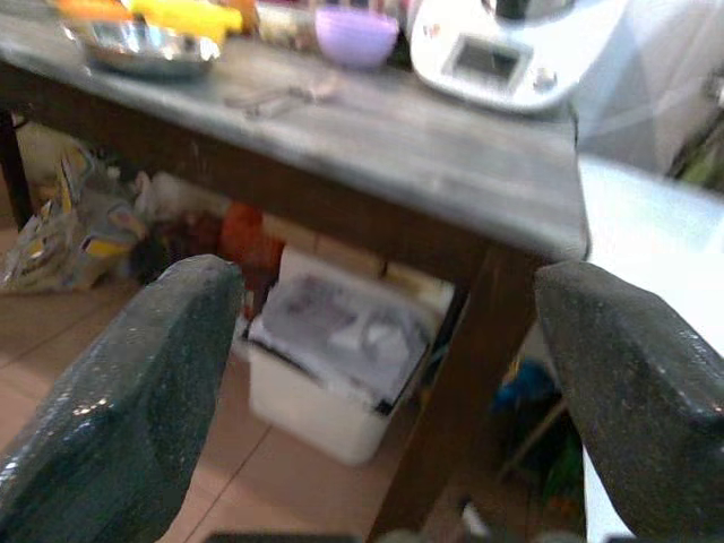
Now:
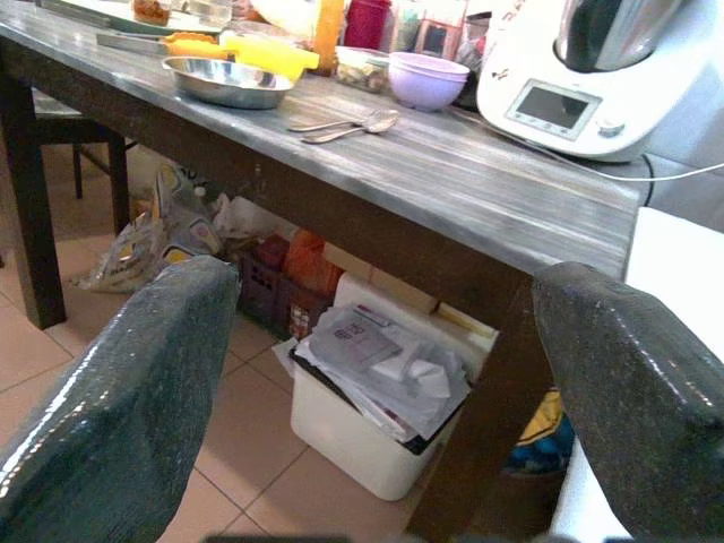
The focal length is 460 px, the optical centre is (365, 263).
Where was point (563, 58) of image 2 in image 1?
[493, 9]
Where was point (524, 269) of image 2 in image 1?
[497, 238]
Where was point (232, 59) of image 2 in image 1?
[142, 22]
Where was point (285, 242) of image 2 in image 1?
[218, 219]
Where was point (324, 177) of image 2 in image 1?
[277, 155]
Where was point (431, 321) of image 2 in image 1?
[381, 284]
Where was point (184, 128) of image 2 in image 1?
[100, 107]
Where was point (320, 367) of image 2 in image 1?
[278, 345]
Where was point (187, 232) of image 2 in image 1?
[105, 219]
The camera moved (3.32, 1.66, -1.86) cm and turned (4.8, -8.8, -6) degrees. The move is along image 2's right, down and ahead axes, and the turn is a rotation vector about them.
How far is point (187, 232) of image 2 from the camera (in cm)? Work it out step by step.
Match in image 1: (105, 219)
Lens distortion: small
With the camera's turn undone = (105, 219) rotated by (-4.8, 8.8, 6) degrees = (196, 238)
Disparity in x = 196 - 187 = 9 px, too small to triangulate
Depth ≈ 121.6 cm
